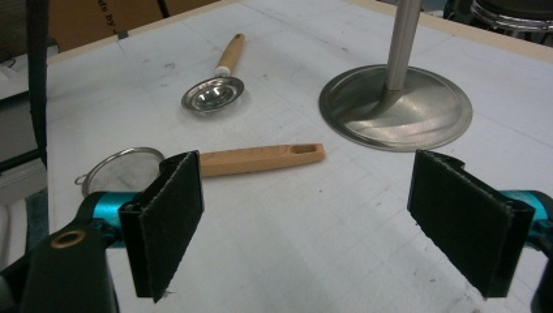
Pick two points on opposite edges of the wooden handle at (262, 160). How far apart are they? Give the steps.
Real size ~ 1.9 cm
Edge pixels: (261, 148), (263, 170)
Apparent size = sqrt((263 - 261)**2 + (170 - 148)**2) = 22 px
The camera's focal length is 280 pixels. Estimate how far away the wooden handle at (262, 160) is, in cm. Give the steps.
Distance = focal length * real size / apparent size = 280 * 1.9 / 22 = 24.2 cm
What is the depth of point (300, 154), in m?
0.237
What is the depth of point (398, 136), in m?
0.249
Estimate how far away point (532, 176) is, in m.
0.205
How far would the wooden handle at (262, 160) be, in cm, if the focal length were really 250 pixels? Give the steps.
Distance = focal length * real size / apparent size = 250 * 1.9 / 22 = 21.6 cm
